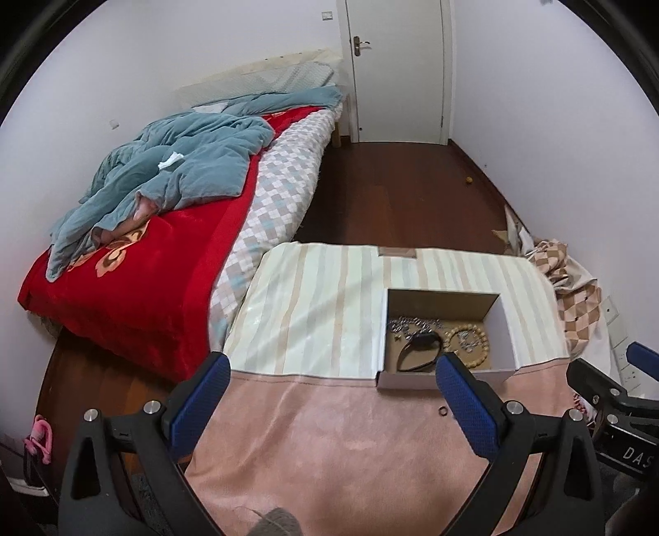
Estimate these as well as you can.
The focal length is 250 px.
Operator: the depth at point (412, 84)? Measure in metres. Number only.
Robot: 1.585
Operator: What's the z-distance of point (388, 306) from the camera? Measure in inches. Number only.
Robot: 14.2
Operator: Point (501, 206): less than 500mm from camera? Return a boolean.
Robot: False
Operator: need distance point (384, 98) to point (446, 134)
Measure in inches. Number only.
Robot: 26.7
